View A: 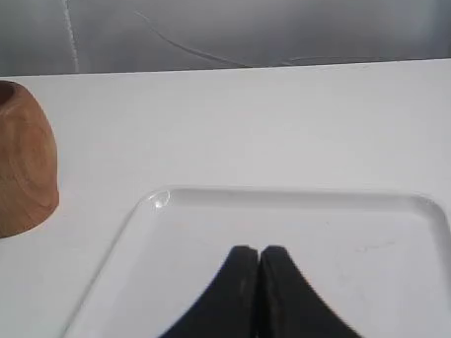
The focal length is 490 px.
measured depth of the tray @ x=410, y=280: 348 mm
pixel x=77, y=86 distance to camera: 716 mm
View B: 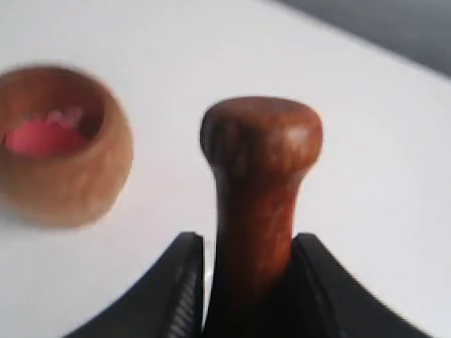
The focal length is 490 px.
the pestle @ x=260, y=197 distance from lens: 100 mm
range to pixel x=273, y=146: 95 mm
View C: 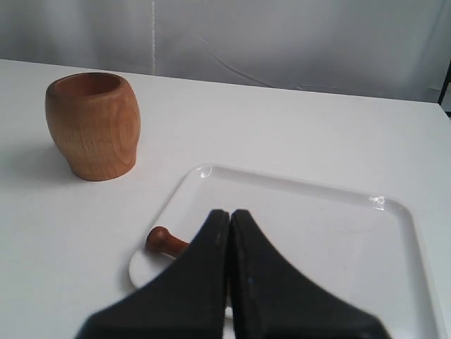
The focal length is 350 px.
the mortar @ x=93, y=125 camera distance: 388 mm
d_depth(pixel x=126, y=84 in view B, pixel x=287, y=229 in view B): 384 mm
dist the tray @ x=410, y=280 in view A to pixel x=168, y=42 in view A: 604 mm
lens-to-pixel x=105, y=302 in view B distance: 372 mm
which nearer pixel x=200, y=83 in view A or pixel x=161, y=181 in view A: Pixel x=161, y=181 in view A
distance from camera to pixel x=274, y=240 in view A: 395 mm
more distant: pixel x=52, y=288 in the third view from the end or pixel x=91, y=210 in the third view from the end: Pixel x=91, y=210 in the third view from the end
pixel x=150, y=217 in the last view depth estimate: 388 mm
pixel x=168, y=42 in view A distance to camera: 824 mm
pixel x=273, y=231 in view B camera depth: 104 mm
